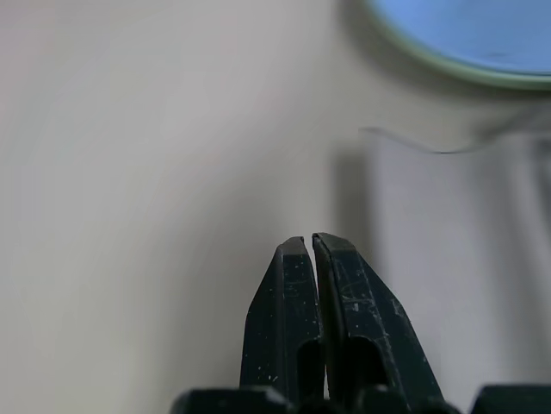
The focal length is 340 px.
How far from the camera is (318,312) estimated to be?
6.5 centimetres

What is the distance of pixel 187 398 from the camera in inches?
2.01

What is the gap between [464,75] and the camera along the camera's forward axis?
0.158 m

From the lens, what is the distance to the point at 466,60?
6.18 inches

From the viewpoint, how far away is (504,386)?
5.1 cm

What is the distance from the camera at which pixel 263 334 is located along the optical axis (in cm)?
6.3

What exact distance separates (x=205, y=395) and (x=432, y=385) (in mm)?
37

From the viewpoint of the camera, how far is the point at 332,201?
0.152 m

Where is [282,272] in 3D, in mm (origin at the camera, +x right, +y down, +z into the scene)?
(1, 14, 74)

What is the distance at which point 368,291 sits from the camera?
7.0 cm

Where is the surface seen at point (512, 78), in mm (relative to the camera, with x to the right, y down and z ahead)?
(104, -58, 147)

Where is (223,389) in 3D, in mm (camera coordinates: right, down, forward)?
(-8, 27, 50)

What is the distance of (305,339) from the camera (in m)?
0.060
